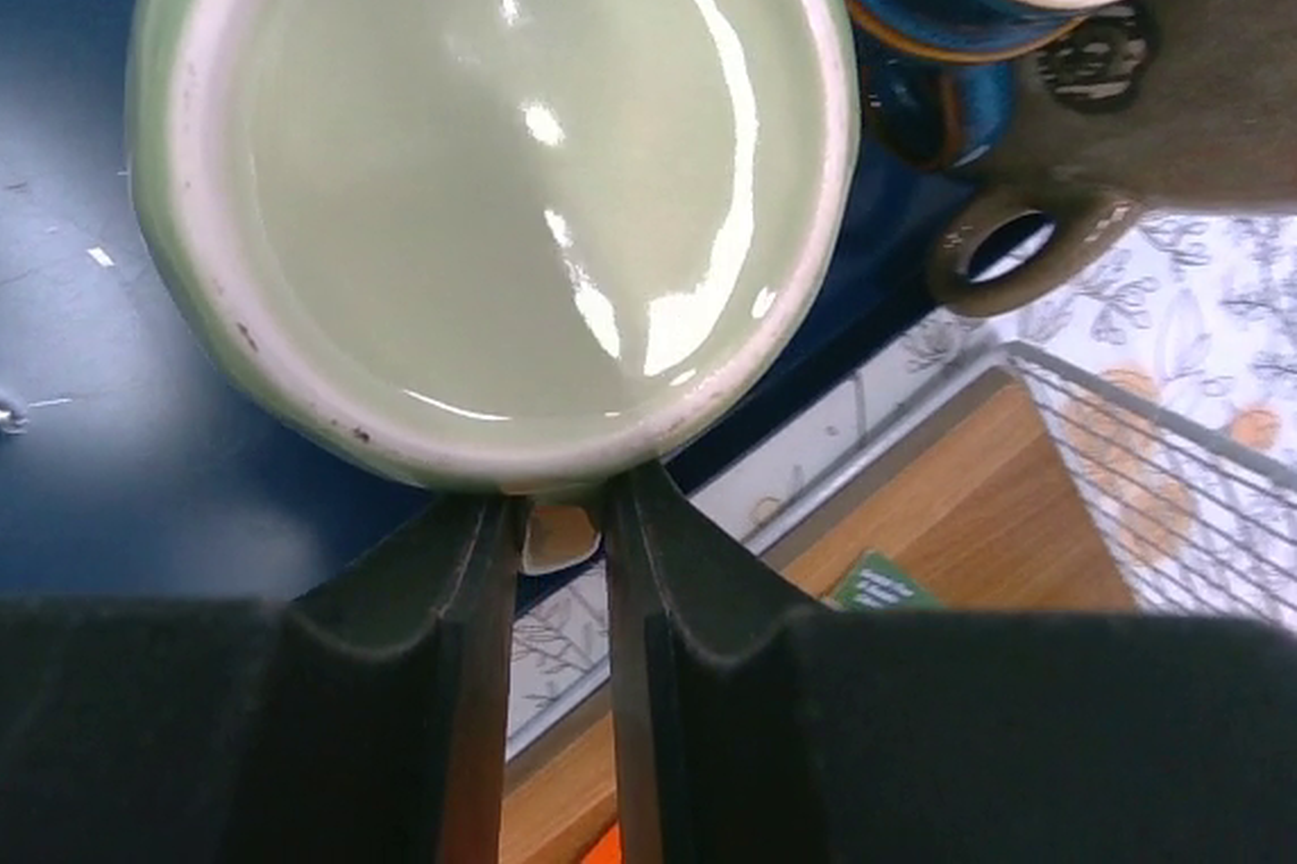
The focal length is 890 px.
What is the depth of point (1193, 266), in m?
0.237
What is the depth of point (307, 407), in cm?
9.2
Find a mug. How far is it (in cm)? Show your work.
Position in the image: (493, 125)
Opposite edges: (130, 139), (855, 139)
Size in pixels = 855 - 130 = 725 px
Physical size ≈ 7.6 cm
Distance from the camera = focal length × physical size / size in pixels = 890 × 7.6 / 725 = 9.3 cm
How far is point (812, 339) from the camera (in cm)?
20.8
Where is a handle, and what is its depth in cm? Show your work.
Position in the image: (1094, 218)
Opposite edges: (940, 299), (1078, 196)
Size in pixels = √((1078 - 940)² + (299 - 196)²) = 172 px
Physical size ≈ 3.3 cm
Distance from the camera = focal length × physical size / size in pixels = 890 × 3.3 / 172 = 17.1 cm
